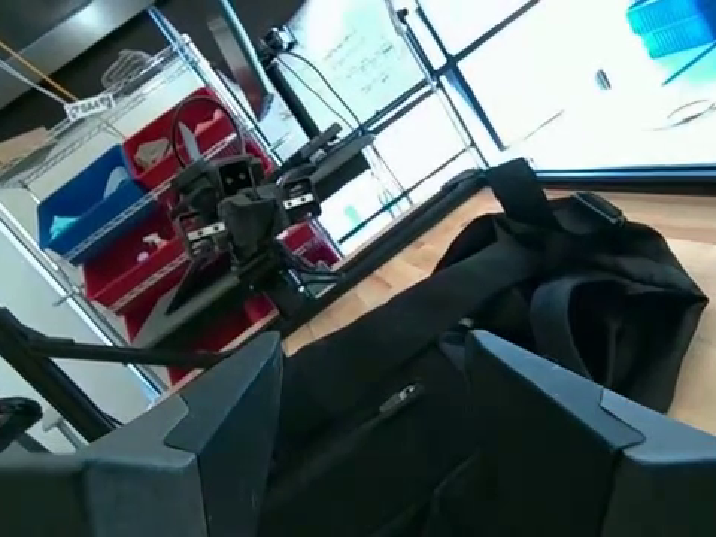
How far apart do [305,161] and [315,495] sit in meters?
0.913

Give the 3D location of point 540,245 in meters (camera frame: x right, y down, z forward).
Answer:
(0.128, -0.016, 0.348)

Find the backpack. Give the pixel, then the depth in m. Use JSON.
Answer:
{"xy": [570, 299], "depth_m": 0.295}

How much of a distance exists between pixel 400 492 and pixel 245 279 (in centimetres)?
51.6

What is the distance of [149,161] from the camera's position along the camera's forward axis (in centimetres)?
192.2

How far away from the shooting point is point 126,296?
1.918 metres

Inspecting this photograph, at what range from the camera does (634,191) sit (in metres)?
0.499

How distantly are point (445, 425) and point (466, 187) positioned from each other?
1.897 ft

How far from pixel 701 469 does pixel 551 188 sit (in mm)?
623

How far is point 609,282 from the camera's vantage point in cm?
30.3

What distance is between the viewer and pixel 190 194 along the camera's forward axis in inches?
25.18

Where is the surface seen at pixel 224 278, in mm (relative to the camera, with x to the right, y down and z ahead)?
(-297, 21, 1057)

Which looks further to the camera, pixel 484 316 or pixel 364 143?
pixel 364 143

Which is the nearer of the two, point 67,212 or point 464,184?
point 464,184

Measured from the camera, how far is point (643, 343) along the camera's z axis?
0.305m

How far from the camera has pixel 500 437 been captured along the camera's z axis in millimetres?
90

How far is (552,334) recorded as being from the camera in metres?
0.276

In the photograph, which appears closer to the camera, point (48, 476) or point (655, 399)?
point (48, 476)
